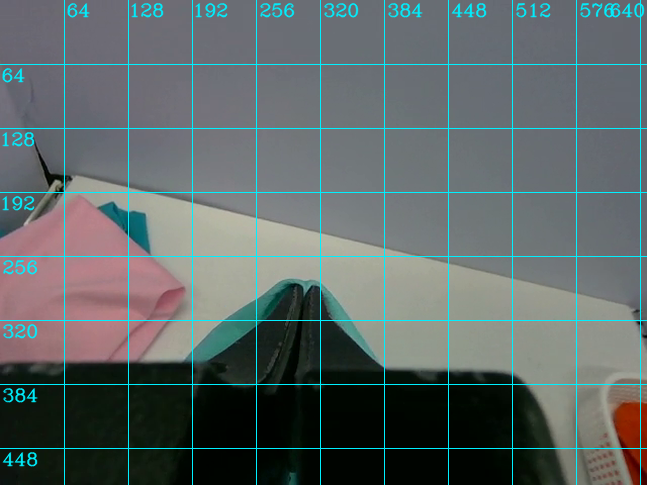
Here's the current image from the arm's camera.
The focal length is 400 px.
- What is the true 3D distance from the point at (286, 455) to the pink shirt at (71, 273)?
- 522 mm
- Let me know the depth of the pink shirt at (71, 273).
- 489 mm
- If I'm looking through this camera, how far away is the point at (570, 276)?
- 745 mm
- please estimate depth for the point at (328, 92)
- 479 mm
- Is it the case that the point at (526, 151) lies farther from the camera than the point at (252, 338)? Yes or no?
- Yes
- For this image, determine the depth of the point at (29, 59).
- 490 mm
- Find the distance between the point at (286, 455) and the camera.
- 66 mm
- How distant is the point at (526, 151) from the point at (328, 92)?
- 270 mm
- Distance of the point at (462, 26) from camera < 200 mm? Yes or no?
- No
